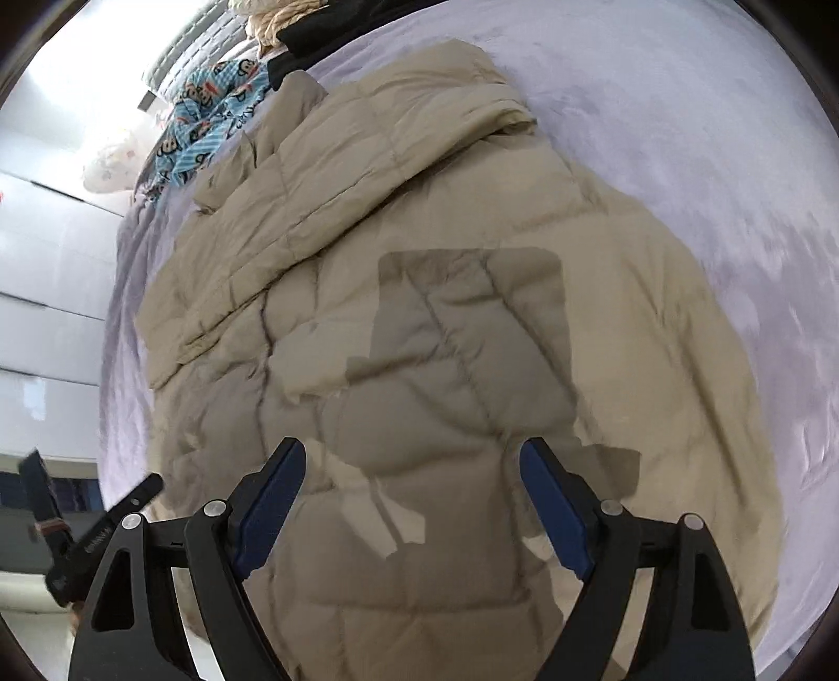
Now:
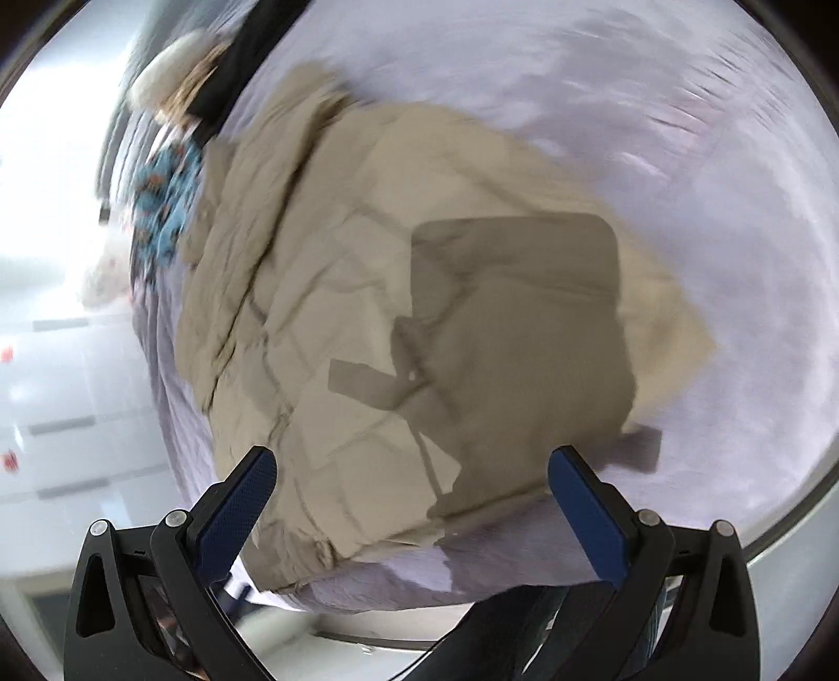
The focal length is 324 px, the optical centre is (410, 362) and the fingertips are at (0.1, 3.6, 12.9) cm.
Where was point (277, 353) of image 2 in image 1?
[281, 417]
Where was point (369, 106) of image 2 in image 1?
[563, 157]
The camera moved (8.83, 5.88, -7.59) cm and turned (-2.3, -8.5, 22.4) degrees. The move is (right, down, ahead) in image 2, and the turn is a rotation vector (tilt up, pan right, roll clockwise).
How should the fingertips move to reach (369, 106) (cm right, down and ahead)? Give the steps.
In image 1: (563, 157)
Lens distortion: too large to triangulate
Depth by eye ≈ 19.3 cm
Right of the camera ≈ -3.2 cm
Down from the camera ≈ -20.0 cm
Offset = (right, down, depth) - fingertips = (-3.2, -20.0, 19.3) - (0.1, 3.6, 12.9) = (-3.3, -23.6, 6.4) cm
Between the fingers? no
